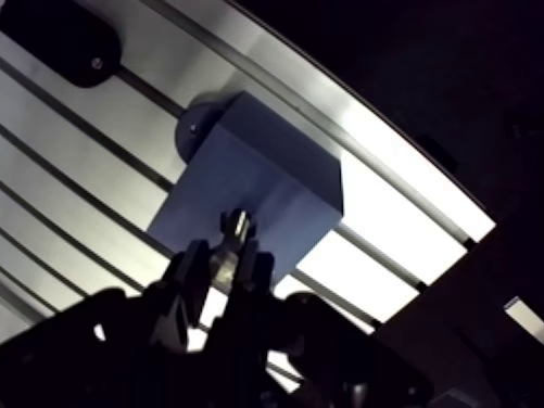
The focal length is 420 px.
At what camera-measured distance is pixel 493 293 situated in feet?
4.681

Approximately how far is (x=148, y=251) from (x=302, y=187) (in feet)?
0.550

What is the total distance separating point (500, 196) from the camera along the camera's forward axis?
4.019 ft

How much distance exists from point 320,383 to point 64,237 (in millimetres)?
281

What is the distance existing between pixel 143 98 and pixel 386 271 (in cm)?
20.7

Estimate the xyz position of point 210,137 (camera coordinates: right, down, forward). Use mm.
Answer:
(-28, -30, 186)

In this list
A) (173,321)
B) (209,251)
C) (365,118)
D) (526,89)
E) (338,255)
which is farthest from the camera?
(526,89)

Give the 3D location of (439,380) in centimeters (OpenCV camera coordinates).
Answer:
(76.6, 81.8, 169.1)

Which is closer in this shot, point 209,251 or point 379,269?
point 209,251

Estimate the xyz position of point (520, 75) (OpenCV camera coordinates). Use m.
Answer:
(0.716, -0.383, 1.012)

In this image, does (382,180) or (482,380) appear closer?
(382,180)

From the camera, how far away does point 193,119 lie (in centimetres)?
24.7

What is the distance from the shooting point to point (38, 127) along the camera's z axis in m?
0.272

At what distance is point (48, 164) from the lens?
0.955 feet

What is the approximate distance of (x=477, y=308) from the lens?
57.95 inches

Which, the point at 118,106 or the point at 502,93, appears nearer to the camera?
the point at 118,106

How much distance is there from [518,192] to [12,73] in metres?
1.386

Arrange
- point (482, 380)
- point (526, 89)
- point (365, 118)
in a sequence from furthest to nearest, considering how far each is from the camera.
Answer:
point (482, 380), point (526, 89), point (365, 118)

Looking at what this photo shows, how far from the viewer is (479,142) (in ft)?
3.749

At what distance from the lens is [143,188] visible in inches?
11.24

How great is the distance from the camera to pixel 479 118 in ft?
3.625

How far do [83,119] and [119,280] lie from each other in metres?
0.138

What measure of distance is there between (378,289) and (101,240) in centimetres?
21.9
